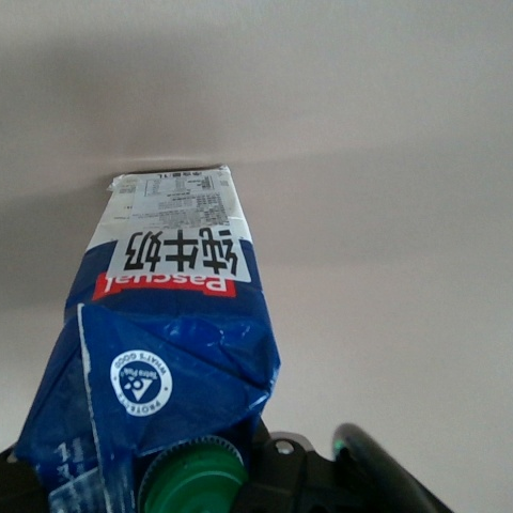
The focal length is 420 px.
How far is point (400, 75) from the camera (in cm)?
25.6
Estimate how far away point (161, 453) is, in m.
0.098
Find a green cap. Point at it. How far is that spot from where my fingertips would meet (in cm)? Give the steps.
Where the fingertips would meet: pixel (170, 408), depth ≈ 16.4 cm
Green cap: pixel (197, 476), depth ≈ 9.6 cm
Ahead = object depth - fingertip depth = 9.6 - 16.4 = -6.8 cm
Right of the fingertips ≈ 1.1 cm
Down from the fingertips ≈ -0.9 cm
Total distance = sqrt(ahead^2 + right^2 + down^2) = sqrt((-6.8)^2 + 1.1^2 + (-0.9)^2) = 6.9 cm
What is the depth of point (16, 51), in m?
0.232
